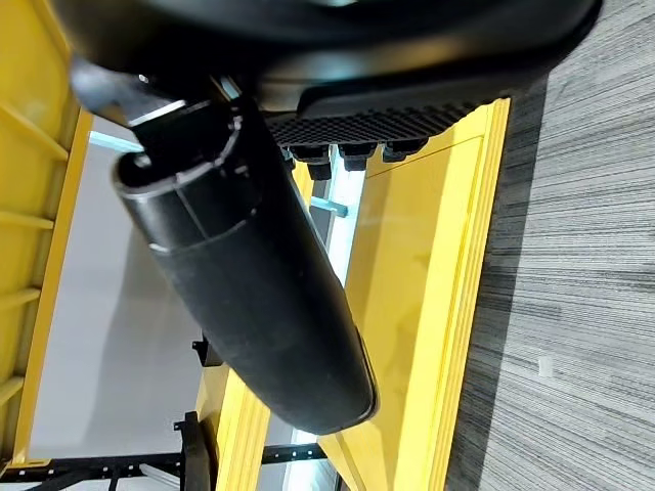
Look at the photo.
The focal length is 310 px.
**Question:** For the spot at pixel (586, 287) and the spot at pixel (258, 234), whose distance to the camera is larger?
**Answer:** the spot at pixel (586, 287)

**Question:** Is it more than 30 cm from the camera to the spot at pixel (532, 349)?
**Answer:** yes

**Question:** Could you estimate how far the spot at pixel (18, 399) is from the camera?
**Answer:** 54.6 cm

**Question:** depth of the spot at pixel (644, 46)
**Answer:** 56.0 cm

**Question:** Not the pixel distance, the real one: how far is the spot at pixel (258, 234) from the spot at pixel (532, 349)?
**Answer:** 75.4 cm

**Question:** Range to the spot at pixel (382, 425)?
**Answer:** 71.6 cm

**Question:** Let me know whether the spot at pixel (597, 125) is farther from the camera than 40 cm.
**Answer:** yes

